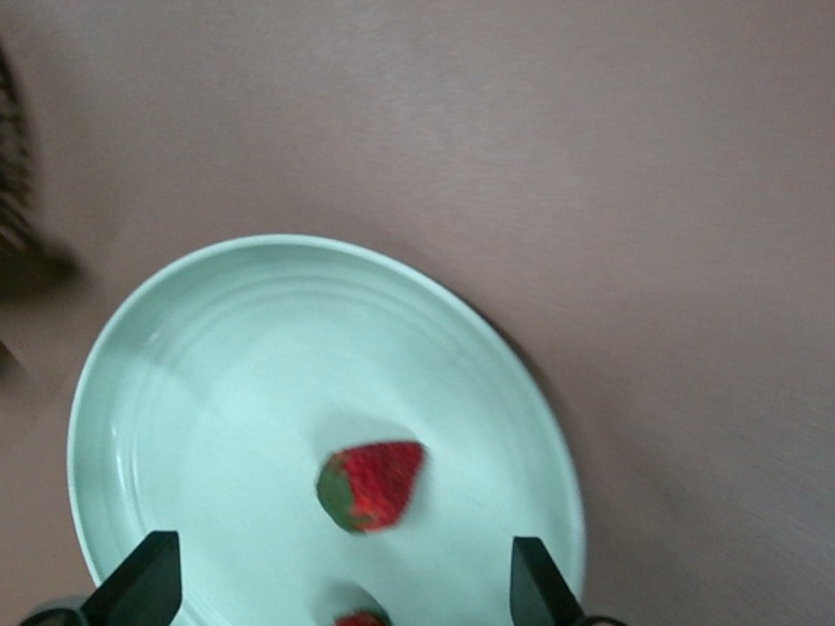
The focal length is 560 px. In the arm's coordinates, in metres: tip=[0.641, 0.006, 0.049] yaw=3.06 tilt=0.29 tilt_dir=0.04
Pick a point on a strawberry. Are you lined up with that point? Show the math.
Strawberry: pixel (366, 482)
Spot straight below the gripper: (370, 535)
Error right in the image ≈ 0.000 m
Error up in the image ≈ 0.018 m
Image right, in the arm's axes = (cos(yaw), sin(yaw)) = (cos(3.06), sin(3.06)) = (-0.997, 0.082)
Image up, in the arm's axes = (-sin(yaw), cos(yaw)) = (-0.082, -0.997)
Move = error right * image right + error up * image up = 0.000 * (-0.997, 0.082) + 0.018 * (-0.082, -0.997) = (-0.001, -0.018) m
New position = tip + move = (0.641, 0.006) + (-0.001, -0.018) = (0.640, -0.012) m
Length of the move = sqrt((-0.001)^2 + (-0.018)^2) = 0.018 m
Lined up (within 0.02 m)? 0.018 < 0.02, so yes
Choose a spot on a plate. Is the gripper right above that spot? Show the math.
Plate: pixel (272, 352)
Spot straight below the gripper: (370, 535)
Error right in the image ≈ -0.046 m
Error up in the image ≈ 0.056 m
Image right, in the arm's axes = (cos(yaw), sin(yaw)) = (cos(3.06), sin(3.06)) = (-0.997, 0.082)
Image up, in the arm's axes = (-sin(yaw), cos(yaw)) = (-0.082, -0.997)
Move = error right * image right + error up * image up = -0.046 * (-0.997, 0.082) + 0.056 * (-0.082, -0.997) = (0.041, -0.060) m
New position = tip + move = (0.641, 0.006) + (0.041, -0.060) = (0.682, -0.054) m
Length of the move = sqrt(0.041^2 + (-0.060)^2) = 0.073 m
Lined up (within 0.02 m)? 0.073 >= 0.02, so no
